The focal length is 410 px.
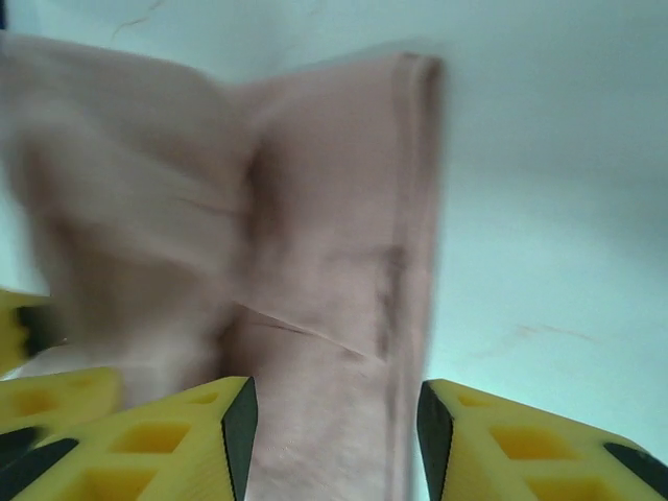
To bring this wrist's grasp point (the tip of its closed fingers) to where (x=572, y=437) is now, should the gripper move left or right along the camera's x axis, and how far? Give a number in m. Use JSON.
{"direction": "right", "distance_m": 0.037}

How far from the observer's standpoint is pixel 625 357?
127 millimetres

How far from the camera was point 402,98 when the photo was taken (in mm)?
163

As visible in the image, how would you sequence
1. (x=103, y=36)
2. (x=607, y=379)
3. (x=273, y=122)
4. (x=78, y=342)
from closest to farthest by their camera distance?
(x=607, y=379), (x=78, y=342), (x=273, y=122), (x=103, y=36)

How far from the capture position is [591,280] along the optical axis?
0.130 m

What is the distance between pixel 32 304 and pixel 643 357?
0.668 ft

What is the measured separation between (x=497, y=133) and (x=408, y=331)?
0.272 feet

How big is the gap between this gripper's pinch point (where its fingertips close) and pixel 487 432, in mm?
36

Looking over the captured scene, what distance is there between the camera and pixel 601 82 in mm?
125

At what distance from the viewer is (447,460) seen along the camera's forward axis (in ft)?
0.244

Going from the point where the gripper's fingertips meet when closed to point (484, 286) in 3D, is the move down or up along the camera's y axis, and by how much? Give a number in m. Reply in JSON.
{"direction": "up", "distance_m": 0.020}

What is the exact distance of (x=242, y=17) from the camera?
21.2 cm

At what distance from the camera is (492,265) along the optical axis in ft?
0.486

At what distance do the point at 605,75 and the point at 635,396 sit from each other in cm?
9.9

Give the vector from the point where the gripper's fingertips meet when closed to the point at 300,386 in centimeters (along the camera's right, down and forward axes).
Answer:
(-1.7, 3.4, 10.9)

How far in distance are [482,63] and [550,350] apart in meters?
0.103

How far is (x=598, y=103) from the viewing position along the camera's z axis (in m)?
0.126

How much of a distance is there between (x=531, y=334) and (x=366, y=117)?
10.6cm

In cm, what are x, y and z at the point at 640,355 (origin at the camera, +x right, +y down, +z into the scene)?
(9.5, 3.2, 12.4)

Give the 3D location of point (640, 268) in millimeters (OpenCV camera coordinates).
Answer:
(93, 6, 123)

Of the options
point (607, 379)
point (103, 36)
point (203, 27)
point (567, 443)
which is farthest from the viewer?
point (103, 36)

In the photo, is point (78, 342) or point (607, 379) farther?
point (78, 342)

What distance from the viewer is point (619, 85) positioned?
12.2 cm

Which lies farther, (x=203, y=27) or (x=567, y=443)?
(x=203, y=27)

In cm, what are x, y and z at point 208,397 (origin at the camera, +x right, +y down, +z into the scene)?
(-2.4, 2.9, 8.0)

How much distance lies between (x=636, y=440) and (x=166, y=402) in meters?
0.139

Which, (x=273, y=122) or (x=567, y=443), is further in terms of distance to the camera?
(x=273, y=122)
